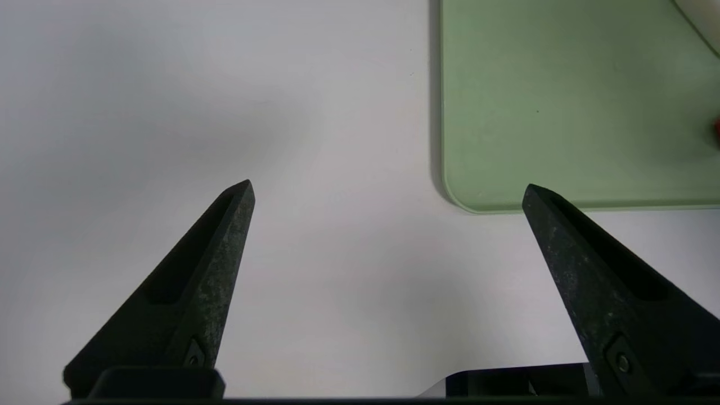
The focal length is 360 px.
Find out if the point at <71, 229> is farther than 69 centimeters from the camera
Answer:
no
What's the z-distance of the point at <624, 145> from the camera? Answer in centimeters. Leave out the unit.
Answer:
31.9
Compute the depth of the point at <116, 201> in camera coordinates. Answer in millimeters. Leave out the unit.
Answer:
291
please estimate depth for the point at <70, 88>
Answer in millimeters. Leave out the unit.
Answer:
283
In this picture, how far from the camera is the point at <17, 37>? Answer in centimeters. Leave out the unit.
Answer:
27.8
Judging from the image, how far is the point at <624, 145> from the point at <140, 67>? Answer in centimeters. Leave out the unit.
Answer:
41.6
